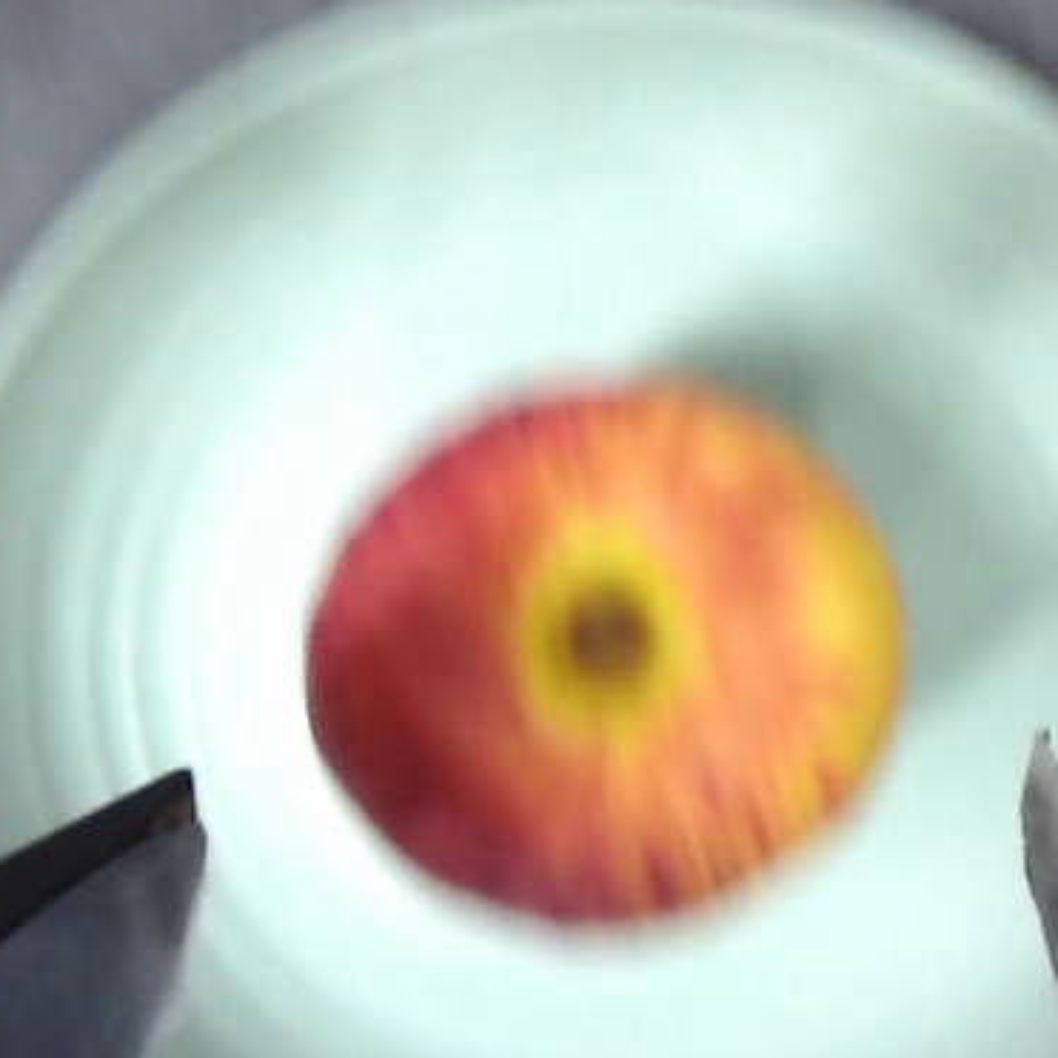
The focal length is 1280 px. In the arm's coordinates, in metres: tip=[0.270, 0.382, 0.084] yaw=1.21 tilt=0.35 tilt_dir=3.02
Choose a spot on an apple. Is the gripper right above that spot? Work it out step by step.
Apple: pixel (603, 645)
Where the gripper would land: (626, 797)
Gap right in the picture ≈ -0.002 m
Gap up in the picture ≈ 0.017 m
Picture right, in the arm's axes = (cos(yaw), sin(yaw)) = (cos(1.21), sin(1.21)) = (0.353, 0.936)
Picture up, in the arm's axes = (-sin(yaw), cos(yaw)) = (-0.936, 0.353)
Move = gap right × picture right + gap up × picture up = -0.002 × (0.353, 0.936) + 0.017 × (-0.936, 0.353) = (-0.017, 0.004) m
Target = tip + move = (0.270, 0.382) + (-0.017, 0.004) = (0.253, 0.386) m
Distance to move = √((-0.017)² + 0.004²) = 0.017 m
Lined up (within 0.02 m)? 0.017 < 0.02, so yes
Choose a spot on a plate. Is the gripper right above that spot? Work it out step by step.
Plate: pixel (201, 303)
Where the gripper would land: (626, 797)
Gap right in the picture ≈ -0.070 m
Gap up in the picture ≈ 0.062 m
Picture right, in the arm's axes = (cos(yaw), sin(yaw)) = (cos(1.21), sin(1.21)) = (0.353, 0.936)
Picture up, in the arm's axes = (-sin(yaw), cos(yaw)) = (-0.936, 0.353)
Move = gap right × picture right + gap up × picture up = -0.070 × (0.353, 0.936) + 0.062 × (-0.936, 0.353) = (-0.083, -0.044) m
Target = tip + move = (0.270, 0.382) + (-0.083, -0.044) = (0.187, 0.338) m
Distance to move = √((-0.083)² + (-0.044)²) = 0.094 m
Lined up (within 0.02 m)? 0.094 ≥ 0.02, so no
